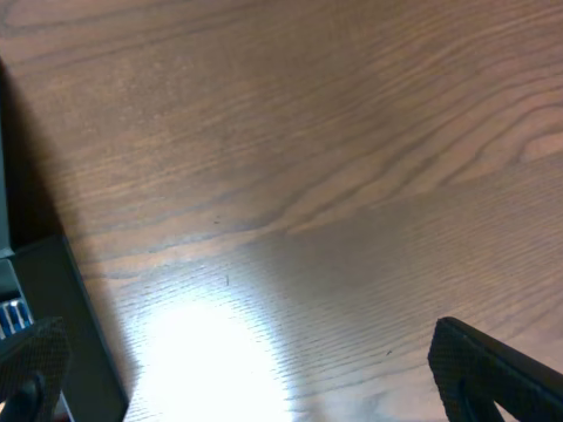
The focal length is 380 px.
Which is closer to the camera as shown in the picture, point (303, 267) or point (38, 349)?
point (38, 349)

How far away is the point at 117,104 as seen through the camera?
1.039 feet

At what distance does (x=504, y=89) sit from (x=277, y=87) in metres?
0.20

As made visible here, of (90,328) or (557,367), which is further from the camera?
(557,367)

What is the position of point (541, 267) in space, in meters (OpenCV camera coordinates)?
(0.247, 0.054, 0.386)

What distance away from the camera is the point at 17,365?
2.81 inches

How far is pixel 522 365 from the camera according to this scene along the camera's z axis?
74 millimetres

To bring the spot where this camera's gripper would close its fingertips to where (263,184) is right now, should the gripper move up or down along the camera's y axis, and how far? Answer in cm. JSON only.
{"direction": "up", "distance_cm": 5.8}

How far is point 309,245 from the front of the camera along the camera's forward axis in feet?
1.17

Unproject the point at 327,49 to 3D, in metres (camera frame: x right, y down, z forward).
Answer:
(0.039, -0.139, 0.332)

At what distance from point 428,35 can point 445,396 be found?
1.078 ft

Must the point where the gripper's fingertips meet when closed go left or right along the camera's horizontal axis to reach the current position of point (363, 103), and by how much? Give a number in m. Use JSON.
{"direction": "right", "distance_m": 0.080}

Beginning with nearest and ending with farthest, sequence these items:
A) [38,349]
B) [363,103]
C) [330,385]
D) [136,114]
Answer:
1. [38,349]
2. [136,114]
3. [363,103]
4. [330,385]

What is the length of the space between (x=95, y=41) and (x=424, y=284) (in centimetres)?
36.8

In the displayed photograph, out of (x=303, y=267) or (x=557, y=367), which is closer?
(x=303, y=267)

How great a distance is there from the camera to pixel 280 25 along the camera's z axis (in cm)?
32.4

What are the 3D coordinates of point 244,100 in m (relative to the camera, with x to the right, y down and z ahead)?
(-0.033, -0.097, 0.329)

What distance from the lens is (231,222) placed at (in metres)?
0.34

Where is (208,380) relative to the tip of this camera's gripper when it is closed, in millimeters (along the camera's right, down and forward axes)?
(-62, 130, 269)

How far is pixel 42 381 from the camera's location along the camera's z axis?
8.0cm

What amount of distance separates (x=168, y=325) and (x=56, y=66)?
25.1 centimetres

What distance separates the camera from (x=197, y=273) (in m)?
0.35

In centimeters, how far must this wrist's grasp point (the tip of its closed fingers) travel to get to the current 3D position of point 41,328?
4.8

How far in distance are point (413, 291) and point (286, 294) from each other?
12.1cm

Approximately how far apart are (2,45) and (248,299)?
0.31 metres

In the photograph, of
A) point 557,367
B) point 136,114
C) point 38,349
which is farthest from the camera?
point 557,367

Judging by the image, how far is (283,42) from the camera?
1.071 ft
